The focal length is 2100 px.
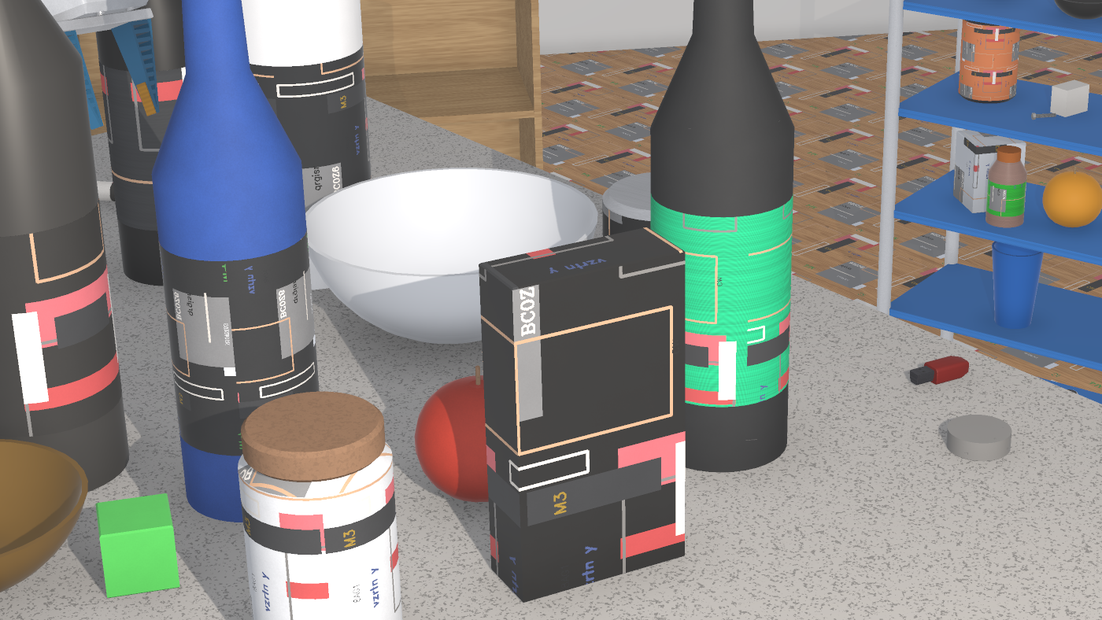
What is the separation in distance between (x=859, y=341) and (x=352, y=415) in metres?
0.447

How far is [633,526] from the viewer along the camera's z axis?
1.044 m

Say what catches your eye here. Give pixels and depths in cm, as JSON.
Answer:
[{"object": "bowl", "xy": [436, 241], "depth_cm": 140.2}, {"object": "cube", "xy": [137, 545], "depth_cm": 103.5}]

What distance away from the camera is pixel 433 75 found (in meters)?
3.275

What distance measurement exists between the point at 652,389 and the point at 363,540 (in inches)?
6.58

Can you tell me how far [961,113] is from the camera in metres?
2.678

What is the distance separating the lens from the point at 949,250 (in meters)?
2.947

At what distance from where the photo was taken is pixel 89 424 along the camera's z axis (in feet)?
3.718

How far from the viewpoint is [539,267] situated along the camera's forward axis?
3.229ft

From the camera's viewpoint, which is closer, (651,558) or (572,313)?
(572,313)

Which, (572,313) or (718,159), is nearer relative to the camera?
(572,313)

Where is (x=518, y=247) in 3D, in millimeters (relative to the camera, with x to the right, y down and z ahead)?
(-22, -41, 1390)

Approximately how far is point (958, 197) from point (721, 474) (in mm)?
1718

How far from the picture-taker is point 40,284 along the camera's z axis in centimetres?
108.9

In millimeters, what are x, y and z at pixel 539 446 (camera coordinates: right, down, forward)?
(-5, 65, 1000)

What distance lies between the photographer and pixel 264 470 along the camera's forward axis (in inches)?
36.58

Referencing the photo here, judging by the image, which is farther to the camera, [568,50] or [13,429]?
[568,50]

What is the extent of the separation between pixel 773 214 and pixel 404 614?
0.929ft
